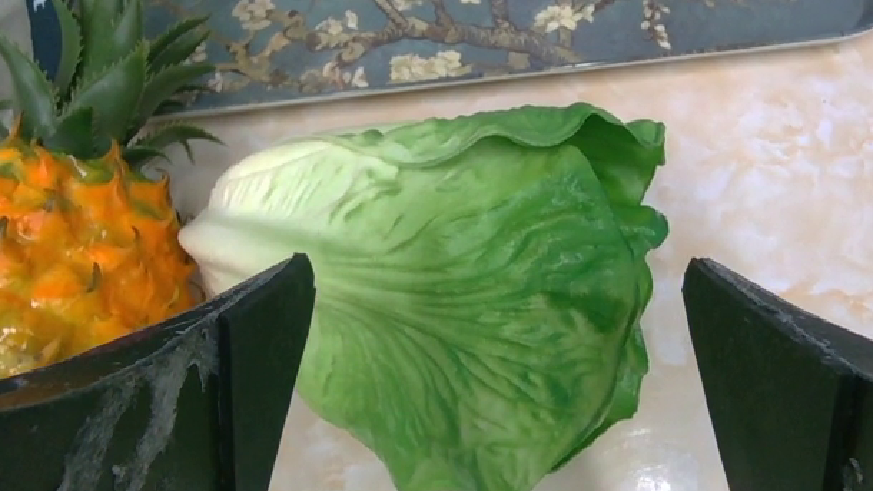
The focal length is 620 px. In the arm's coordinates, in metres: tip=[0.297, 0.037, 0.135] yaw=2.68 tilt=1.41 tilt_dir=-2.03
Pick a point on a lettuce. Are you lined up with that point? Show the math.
Lettuce: at (468, 269)
Where the gripper would land if lowered vertically: (505, 324)
Gap right in the picture ≈ -0.011 m
Gap up in the picture ≈ 0.016 m
Picture right, in the arm's axes = (cos(yaw), sin(yaw)) = (cos(2.68), sin(2.68)) = (-0.895, 0.445)
Picture up, in the arm's axes = (-sin(yaw), cos(yaw)) = (-0.445, -0.895)
Move = gap right × picture right + gap up × picture up = -0.011 × (-0.895, 0.445) + 0.016 × (-0.445, -0.895) = (0.003, -0.019) m
Target = tip + move = (0.297, 0.037) + (0.003, -0.019) = (0.300, 0.018) m
Length of the move = √(0.003² + (-0.019)²) = 0.019 m
Lined up (within 0.02 m)? 0.019 < 0.02, so yes
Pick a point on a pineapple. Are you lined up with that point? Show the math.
Pineapple: at (23, 239)
Where the gripper would land if lowered vertically: (505, 324)
Gap right in the picture ≈ -0.147 m
Gap up in the picture ≈ 0.024 m
Picture right, in the arm's axes = (cos(yaw), sin(yaw)) = (cos(2.68), sin(2.68)) = (-0.895, 0.445)
Picture up, in the arm's axes = (-sin(yaw), cos(yaw)) = (-0.445, -0.895)
Move = gap right × picture right + gap up × picture up = -0.147 × (-0.895, 0.445) + 0.024 × (-0.445, -0.895) = (0.121, -0.087) m
Target = tip + move = (0.297, 0.037) + (0.121, -0.087) = (0.418, -0.050) m
Length of the move = √(0.121² + (-0.087)²) = 0.149 m
Lined up (within 0.02 m)? 0.149 ≥ 0.02, so no
